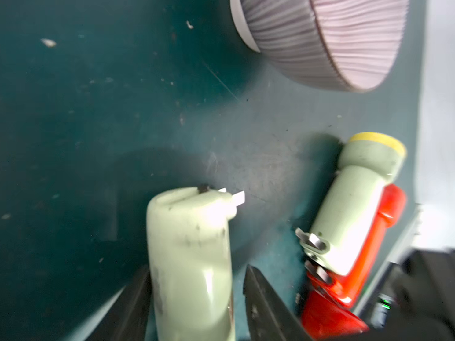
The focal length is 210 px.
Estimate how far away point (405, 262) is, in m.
0.095
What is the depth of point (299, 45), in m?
0.076
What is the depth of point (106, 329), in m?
0.063
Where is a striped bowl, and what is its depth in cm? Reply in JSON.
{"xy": [327, 33], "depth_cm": 7.0}
